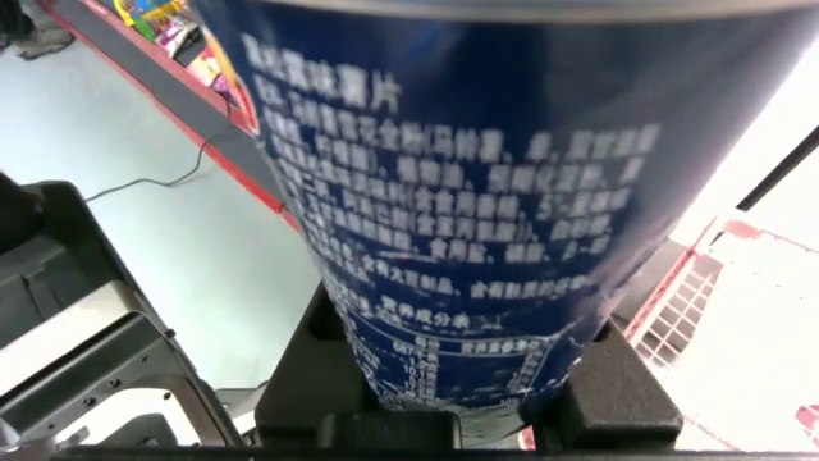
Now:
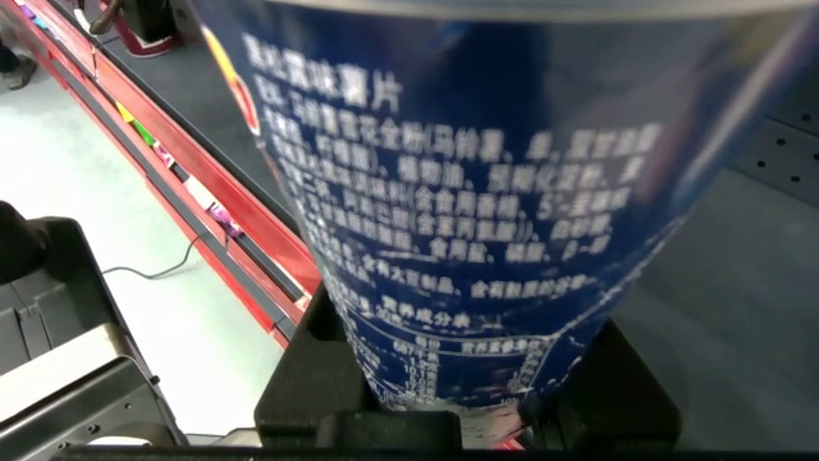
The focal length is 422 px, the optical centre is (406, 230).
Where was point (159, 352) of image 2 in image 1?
[184, 243]
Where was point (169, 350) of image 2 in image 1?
[193, 240]
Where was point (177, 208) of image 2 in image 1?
[184, 118]
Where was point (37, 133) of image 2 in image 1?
[46, 72]
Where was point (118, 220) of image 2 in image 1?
[132, 140]
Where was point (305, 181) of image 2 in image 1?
on the gripper
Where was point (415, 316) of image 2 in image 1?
on the gripper
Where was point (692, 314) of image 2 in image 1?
out of view
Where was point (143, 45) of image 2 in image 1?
out of view
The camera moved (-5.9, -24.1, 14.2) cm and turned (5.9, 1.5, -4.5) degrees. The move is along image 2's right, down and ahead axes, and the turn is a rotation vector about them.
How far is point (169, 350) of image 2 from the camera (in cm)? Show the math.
Match in image 1: (193, 240)
Lens distortion: small
With the camera's turn undone = (193, 240) rotated by (-5.9, -1.5, 4.5) degrees = (176, 267)
Shift in y = 267 - 350 = -83 px
Pixels from centre = 267 - 230 = 37 px
Depth = (focal length * move down - pixels from centre * move ahead) / shift = (422 * (-24.1) - 37 * 14.2) / (-83) = (-10170.2 - 525.4) / (-83) = -10695.6 / (-83) = 128.9 cm
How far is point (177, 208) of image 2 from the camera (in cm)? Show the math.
Match in image 1: (184, 118)
Lens distortion: small
With the camera's turn undone = (184, 118) rotated by (-5.9, -1.5, 4.5) degrees = (183, 145)
Shift in y = 145 - 208 = -63 px
Pixels from centre = 145 - 230 = -85 px
Depth = (focal length * move down - pixels from centre * move ahead) / shift = (422 * (-24.1) - (-85) * 14.2) / (-63) = (-10170.2 - (-1207)) / (-63) = -8963.2 / (-63) = 142.3 cm
